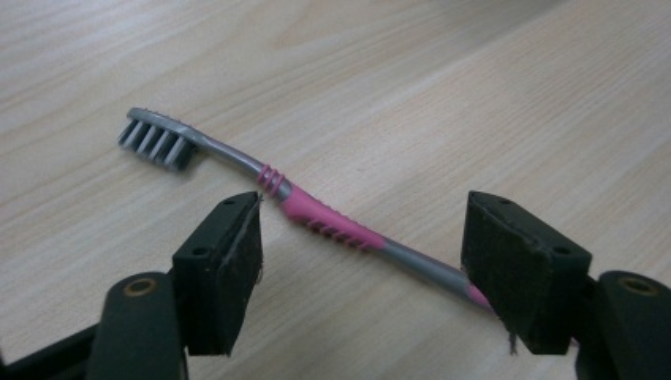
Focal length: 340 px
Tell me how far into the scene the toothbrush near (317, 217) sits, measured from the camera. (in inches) 4.9 in
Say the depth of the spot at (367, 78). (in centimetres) 15.5 cm
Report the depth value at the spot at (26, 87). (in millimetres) 140 mm
